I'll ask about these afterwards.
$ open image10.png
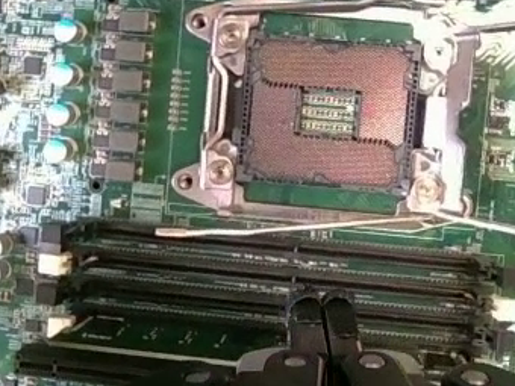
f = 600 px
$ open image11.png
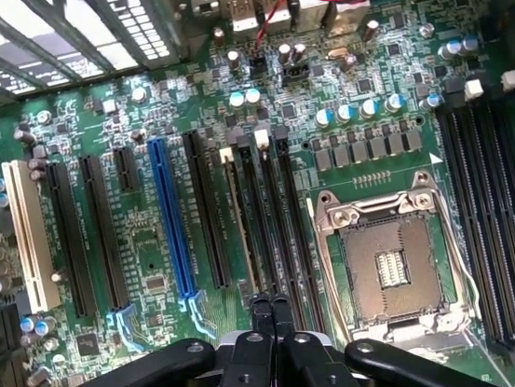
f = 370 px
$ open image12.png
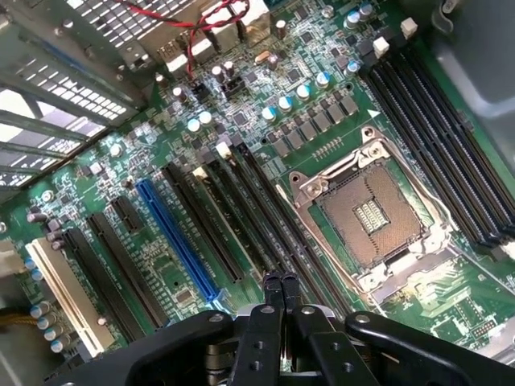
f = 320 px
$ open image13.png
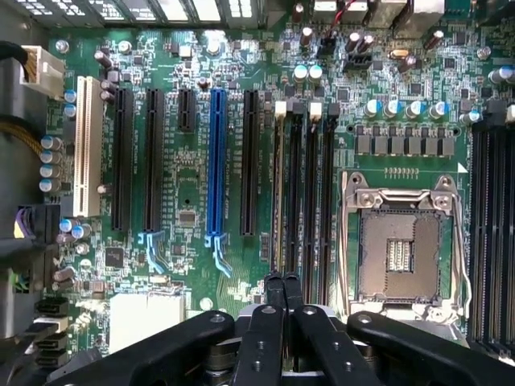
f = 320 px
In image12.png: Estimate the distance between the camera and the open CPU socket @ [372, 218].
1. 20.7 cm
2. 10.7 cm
1
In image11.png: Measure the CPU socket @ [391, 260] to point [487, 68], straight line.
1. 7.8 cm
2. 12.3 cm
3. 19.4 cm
2
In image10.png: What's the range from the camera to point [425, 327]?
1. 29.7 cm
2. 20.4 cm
2
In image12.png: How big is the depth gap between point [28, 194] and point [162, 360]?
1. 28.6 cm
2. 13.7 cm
2
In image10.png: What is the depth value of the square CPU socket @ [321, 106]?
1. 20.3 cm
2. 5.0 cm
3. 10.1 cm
1
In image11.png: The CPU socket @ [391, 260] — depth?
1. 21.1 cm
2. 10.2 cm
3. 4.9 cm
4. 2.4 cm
1
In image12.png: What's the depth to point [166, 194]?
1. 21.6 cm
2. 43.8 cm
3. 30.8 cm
1
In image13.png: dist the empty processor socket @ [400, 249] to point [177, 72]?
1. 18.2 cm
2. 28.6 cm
1
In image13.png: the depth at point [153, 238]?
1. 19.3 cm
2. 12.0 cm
1
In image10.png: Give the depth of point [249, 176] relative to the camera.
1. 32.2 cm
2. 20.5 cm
2
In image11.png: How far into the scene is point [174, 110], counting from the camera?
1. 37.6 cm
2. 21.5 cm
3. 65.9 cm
2
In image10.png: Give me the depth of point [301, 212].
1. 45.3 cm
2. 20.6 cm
2
